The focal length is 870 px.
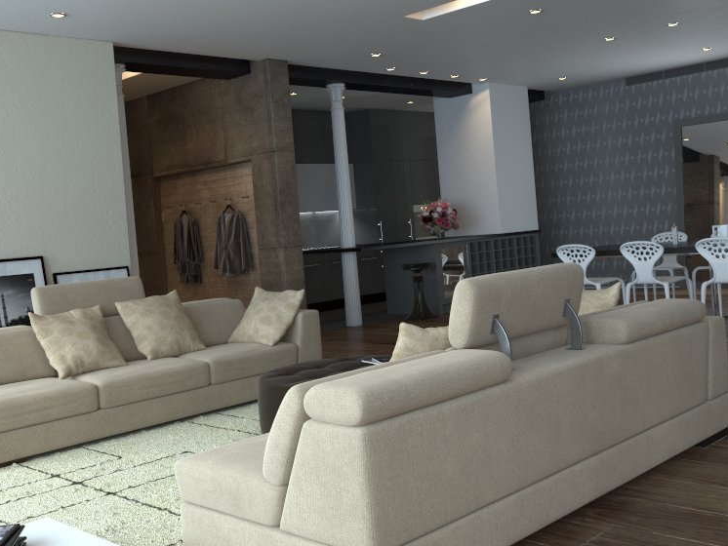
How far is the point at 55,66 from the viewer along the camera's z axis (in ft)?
23.8

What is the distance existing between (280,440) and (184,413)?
296 cm

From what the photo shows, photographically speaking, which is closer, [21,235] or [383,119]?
[21,235]

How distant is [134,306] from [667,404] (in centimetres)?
357

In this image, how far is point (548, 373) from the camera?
3165mm

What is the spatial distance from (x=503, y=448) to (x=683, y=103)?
9960mm

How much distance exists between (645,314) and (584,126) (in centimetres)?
950

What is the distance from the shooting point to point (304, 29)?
7.76 m

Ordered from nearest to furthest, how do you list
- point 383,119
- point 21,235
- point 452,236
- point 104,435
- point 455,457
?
1. point 455,457
2. point 104,435
3. point 21,235
4. point 452,236
5. point 383,119

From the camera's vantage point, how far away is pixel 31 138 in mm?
7089

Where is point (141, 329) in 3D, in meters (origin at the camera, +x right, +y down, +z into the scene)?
(-1.49, 0.38, 5.82)

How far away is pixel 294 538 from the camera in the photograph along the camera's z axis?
2744 mm

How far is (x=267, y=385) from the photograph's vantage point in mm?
4733

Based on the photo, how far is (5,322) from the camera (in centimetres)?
682

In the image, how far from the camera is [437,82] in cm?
1132

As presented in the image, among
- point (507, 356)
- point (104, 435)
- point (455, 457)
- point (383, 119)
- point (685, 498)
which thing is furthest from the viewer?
point (383, 119)

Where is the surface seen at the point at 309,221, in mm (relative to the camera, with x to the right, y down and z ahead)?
(-839, -796, 13372)

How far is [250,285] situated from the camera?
9605mm

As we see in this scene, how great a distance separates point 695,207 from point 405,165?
4.45 m

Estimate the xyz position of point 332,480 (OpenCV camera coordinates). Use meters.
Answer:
(-0.09, 0.61, 2.58)

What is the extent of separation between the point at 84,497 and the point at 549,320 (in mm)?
2266

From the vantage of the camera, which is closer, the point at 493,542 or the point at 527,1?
the point at 493,542
